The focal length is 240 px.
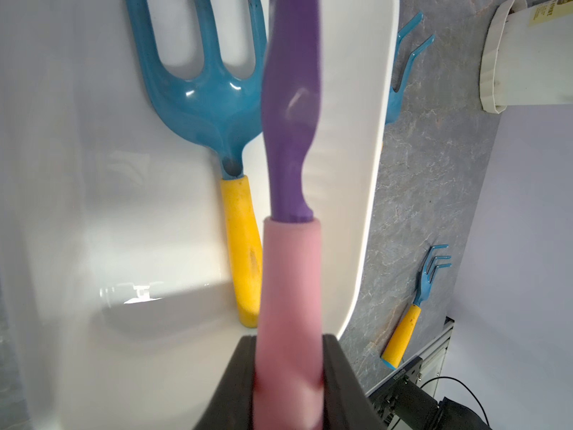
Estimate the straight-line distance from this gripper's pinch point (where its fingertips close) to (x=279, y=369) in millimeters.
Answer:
32

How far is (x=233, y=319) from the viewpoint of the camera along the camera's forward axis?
182mm

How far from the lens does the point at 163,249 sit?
0.474 feet

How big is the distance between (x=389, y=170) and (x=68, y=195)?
0.938ft

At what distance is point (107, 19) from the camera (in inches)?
4.23

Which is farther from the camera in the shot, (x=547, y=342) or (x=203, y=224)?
(x=547, y=342)

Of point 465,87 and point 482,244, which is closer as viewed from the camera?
point 465,87

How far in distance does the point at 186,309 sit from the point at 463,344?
0.763m

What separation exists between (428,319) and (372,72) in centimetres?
52.2

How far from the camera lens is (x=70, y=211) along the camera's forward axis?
114mm

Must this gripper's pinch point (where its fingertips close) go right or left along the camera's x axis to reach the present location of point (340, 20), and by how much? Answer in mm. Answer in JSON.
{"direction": "right", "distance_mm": 35}

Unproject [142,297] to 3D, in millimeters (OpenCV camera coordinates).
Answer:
(-86, 46, 143)

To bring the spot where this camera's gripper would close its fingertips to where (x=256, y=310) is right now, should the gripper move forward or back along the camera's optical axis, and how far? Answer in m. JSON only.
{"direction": "forward", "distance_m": 0.072}

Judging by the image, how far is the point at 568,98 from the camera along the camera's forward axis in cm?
35.9

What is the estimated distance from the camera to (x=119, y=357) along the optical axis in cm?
14.0

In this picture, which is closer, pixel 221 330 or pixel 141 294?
pixel 141 294

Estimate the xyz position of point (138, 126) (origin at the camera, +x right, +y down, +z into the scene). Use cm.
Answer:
(-7.7, -4.3, 12.4)

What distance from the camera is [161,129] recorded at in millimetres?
131

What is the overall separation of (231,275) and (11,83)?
143 millimetres

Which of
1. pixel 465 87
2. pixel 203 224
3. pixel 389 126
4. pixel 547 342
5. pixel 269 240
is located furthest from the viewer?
pixel 547 342

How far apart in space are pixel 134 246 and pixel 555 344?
787 millimetres

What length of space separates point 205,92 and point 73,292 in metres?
0.119

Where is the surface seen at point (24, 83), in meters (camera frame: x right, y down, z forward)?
(-0.108, -0.050, 0.096)

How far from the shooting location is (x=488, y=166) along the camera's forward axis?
54.6 centimetres

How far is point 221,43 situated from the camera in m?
0.141

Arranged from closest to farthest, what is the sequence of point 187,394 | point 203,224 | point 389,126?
point 187,394 < point 203,224 < point 389,126

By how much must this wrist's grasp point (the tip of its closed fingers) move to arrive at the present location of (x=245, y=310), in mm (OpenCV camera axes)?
(-27, 12, 72)
